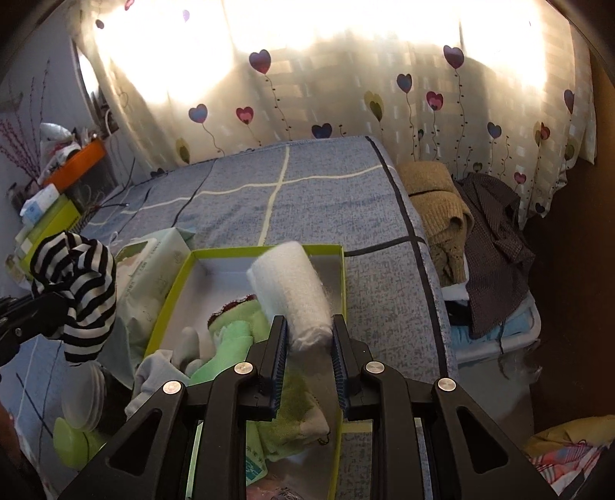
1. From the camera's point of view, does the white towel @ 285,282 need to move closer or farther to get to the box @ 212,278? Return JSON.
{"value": "farther"}
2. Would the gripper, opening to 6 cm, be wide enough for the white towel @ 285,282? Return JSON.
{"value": true}
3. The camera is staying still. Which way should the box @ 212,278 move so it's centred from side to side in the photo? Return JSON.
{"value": "right"}
